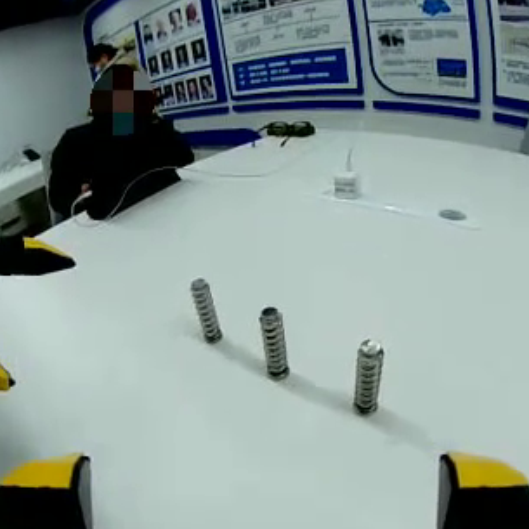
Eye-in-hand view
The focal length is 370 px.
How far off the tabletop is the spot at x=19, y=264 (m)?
0.114 m.
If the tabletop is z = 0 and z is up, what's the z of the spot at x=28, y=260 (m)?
0.114 m.
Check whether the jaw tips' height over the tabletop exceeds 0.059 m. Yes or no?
Yes.
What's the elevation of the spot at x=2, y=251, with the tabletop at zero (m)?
0.130 m.
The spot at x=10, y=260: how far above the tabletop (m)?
0.121 m.
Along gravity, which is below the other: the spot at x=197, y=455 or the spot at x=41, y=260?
The spot at x=197, y=455.
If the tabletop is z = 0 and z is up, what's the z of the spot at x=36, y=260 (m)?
0.111 m.
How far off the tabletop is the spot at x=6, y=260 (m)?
0.122 m.
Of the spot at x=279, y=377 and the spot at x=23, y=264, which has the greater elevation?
The spot at x=23, y=264.
